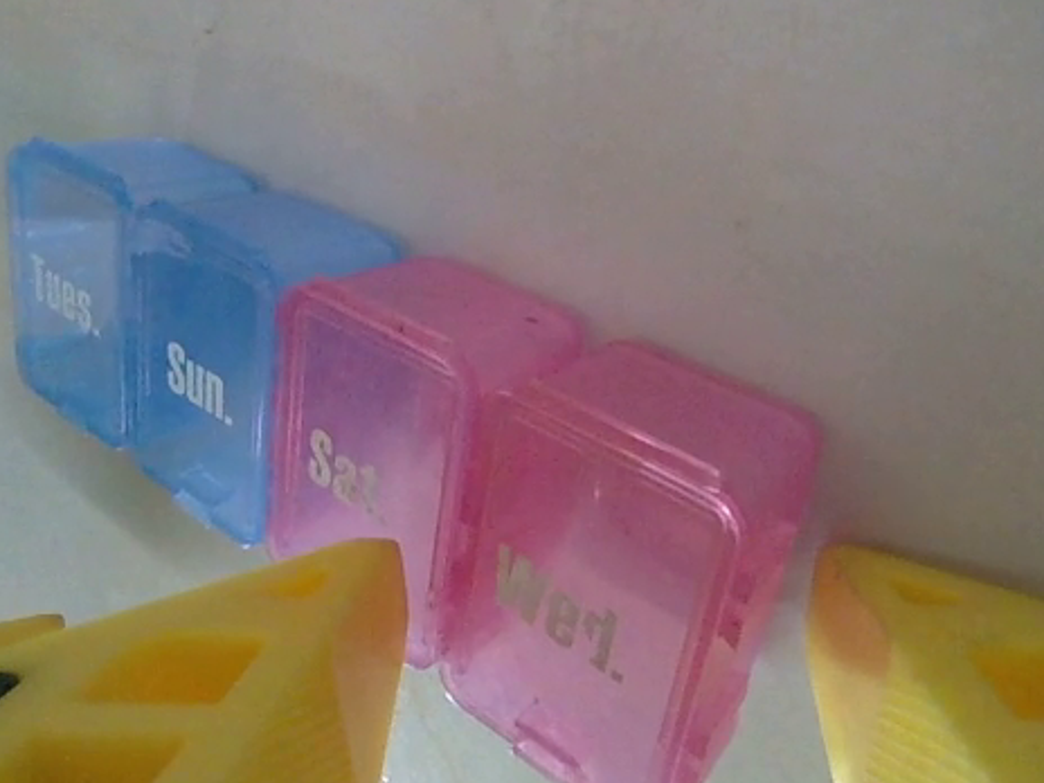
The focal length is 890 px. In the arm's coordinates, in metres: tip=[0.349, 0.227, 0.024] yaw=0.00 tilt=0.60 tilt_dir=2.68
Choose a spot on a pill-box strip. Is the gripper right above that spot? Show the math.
Pill-box strip: at (401, 424)
Spot straight below the gripper: (611, 583)
Offset right in the picture ≈ -0.017 m
Offset up in the picture ≈ 0.019 m
Picture right, in the arm's axes = (cos(yaw), sin(yaw)) = (cos(0.00), sin(0.00)) = (1.000, 0.000)
Picture up, in the arm's axes = (-sin(yaw), cos(yaw)) = (0.000, 1.000)
Move = offset right × picture right + offset up × picture up = -0.017 × (1.000, 0.000) + 0.019 × (0.000, 1.000) = (-0.017, 0.019) m
Goal = tip + move = (0.349, 0.227) + (-0.017, 0.019) = (0.332, 0.246) m
Distance to move = √((-0.017)² + 0.019²) = 0.025 m
Lined up (within 0.02 m)? 0.025 ≥ 0.02, so no
